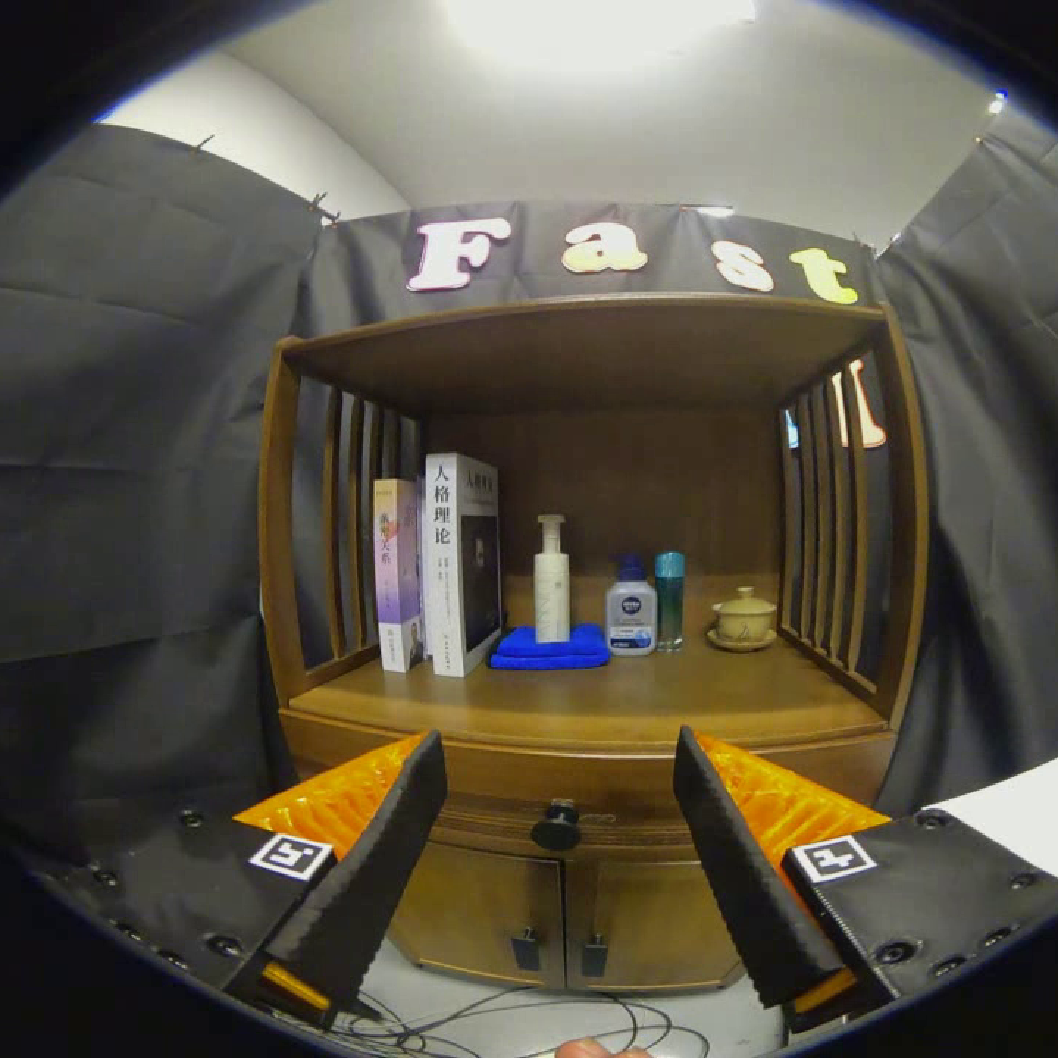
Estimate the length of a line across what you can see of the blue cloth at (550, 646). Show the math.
True size ≈ 12.3 cm
Opposite edges: (495, 650), (605, 644)
Size in pixels = √((605 − 495)² + (650 − 644)²) = 110 px
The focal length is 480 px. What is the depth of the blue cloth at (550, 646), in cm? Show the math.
Distance = focal length × true size ÷ size in pixels = 480 × 12.3 ÷ 110 = 53.7 cm
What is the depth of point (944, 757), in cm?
76.4
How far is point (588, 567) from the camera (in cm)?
67.5
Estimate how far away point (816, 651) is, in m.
0.48
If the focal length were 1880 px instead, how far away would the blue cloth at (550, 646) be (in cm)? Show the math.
Distance = focal length × true size ÷ size in pixels = 1880 × 12.3 ÷ 110 = 210.2 cm
